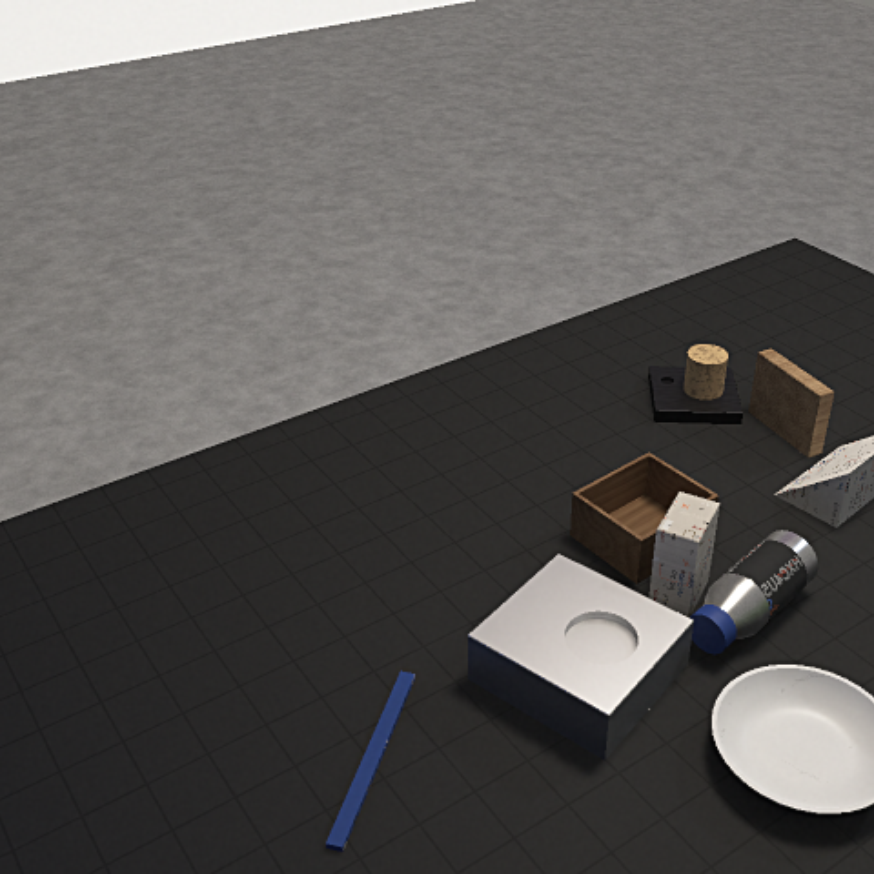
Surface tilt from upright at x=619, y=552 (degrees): 0
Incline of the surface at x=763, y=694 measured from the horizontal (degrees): 39
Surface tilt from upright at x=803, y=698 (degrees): 56
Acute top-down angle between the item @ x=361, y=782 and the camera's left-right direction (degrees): 73
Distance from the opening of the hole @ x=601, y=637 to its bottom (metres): 0.007
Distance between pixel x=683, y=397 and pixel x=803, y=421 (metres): 0.110
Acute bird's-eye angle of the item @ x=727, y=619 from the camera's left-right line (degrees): 44
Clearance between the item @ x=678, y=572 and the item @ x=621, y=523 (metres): 0.005
